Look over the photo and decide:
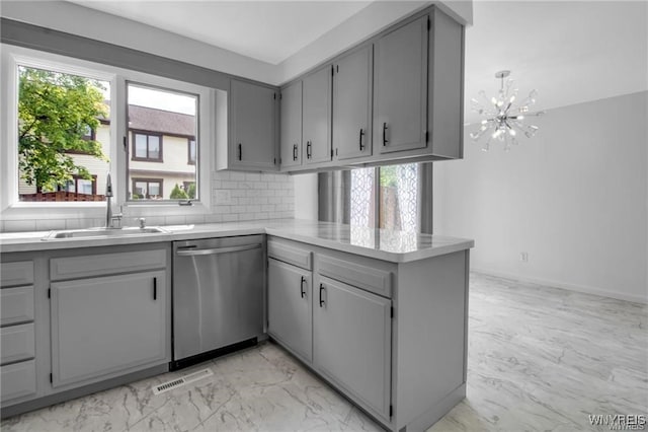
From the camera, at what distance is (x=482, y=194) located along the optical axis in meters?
5.11

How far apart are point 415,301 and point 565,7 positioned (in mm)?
2308

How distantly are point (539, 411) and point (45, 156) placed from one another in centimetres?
362

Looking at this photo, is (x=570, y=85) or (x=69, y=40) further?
(x=570, y=85)

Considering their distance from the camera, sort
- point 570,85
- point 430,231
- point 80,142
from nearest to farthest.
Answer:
point 80,142
point 570,85
point 430,231

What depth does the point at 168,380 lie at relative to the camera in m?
2.12

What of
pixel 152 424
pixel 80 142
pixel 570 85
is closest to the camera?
pixel 152 424

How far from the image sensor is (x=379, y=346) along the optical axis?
5.27 feet

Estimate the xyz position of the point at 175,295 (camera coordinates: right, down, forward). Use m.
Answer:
(-1.00, 0.53, 2.19)

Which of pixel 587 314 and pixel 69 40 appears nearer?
pixel 69 40

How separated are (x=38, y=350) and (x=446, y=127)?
2652 millimetres

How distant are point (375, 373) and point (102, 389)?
1.69 meters

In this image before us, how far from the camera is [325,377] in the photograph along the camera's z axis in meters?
1.99

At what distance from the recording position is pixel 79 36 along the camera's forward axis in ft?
7.27

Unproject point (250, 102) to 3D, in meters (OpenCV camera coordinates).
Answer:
(-0.68, -1.04, 3.01)

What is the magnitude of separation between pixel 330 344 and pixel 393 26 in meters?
2.02

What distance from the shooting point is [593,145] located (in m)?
4.09

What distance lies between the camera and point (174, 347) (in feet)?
7.22

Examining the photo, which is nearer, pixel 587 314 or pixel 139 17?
pixel 139 17

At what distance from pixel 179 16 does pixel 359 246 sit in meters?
2.12

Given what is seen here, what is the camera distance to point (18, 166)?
7.45 feet

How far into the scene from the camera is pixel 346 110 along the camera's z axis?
246 centimetres

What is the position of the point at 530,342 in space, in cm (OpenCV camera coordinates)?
(173, 106, 273)
